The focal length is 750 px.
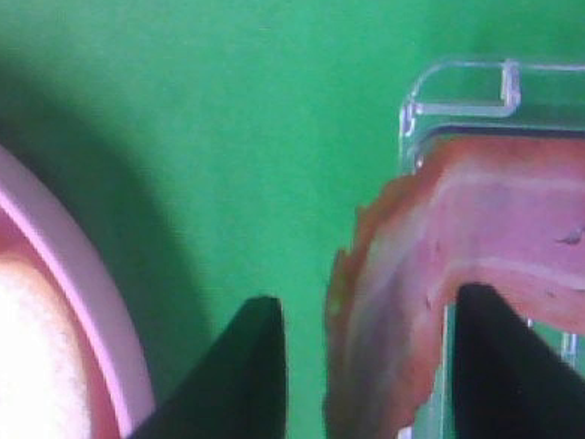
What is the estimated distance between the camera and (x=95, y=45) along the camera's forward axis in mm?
211

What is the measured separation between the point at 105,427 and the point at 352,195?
8.8 cm

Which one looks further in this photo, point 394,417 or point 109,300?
point 109,300

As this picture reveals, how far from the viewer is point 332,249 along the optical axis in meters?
0.208

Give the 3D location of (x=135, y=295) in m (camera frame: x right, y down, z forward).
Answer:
(-0.046, 0.022, 0.227)

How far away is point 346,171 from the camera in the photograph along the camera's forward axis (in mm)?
202

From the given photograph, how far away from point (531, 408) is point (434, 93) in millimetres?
119

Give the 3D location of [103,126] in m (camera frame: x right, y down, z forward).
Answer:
(-0.053, -0.026, 0.216)

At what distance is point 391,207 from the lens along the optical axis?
0.110m

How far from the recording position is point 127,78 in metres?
0.211

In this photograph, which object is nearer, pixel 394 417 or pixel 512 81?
pixel 394 417

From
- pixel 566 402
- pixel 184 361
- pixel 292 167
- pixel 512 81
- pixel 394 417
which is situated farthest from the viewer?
pixel 184 361

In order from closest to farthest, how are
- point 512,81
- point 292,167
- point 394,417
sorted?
point 394,417 < point 512,81 < point 292,167

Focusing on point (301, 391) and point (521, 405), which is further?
point (301, 391)

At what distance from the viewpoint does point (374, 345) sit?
0.364 feet

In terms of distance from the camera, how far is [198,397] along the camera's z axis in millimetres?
90

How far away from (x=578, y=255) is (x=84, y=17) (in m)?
0.146

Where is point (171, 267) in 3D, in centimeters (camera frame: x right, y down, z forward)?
(-3.5, 1.4, 22.2)

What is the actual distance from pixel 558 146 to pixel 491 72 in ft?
0.084

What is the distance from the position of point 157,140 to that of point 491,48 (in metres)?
0.095

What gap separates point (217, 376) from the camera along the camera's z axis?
0.094 metres

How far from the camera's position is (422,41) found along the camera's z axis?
188 millimetres

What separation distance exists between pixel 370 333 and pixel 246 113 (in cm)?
10.9
